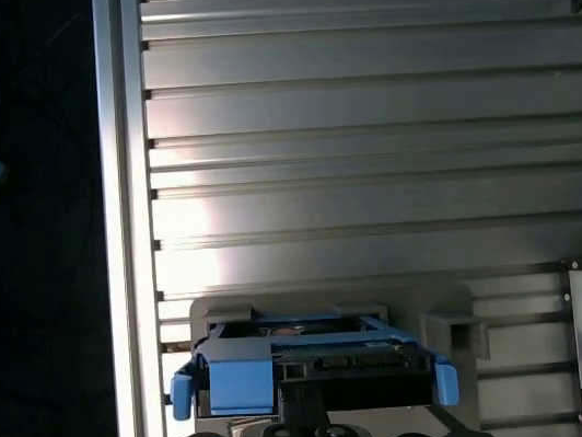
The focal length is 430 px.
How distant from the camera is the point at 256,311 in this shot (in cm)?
33.0

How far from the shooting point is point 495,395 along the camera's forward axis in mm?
340

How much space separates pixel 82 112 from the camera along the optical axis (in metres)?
1.147

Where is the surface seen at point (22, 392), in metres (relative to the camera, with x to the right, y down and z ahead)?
(-0.701, 0.454, 1.071)

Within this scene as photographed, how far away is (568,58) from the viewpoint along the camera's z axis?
367mm

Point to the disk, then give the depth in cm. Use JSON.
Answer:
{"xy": [305, 354], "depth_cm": 18.9}

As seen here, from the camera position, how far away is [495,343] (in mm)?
344

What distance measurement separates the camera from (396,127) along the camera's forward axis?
1.157ft

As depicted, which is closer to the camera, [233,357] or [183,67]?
[233,357]

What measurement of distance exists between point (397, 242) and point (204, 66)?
0.682 ft

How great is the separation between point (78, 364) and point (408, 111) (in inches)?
42.74

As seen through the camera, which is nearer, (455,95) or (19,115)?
(455,95)

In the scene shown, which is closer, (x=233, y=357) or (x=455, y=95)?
(x=233, y=357)

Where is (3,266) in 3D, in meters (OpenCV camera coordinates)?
(-0.754, 0.126, 1.091)

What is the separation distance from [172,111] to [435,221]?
0.744 ft

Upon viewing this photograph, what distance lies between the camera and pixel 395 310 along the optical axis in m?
0.336

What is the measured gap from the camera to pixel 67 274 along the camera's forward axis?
3.623ft

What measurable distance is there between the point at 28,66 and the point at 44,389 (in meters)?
0.864
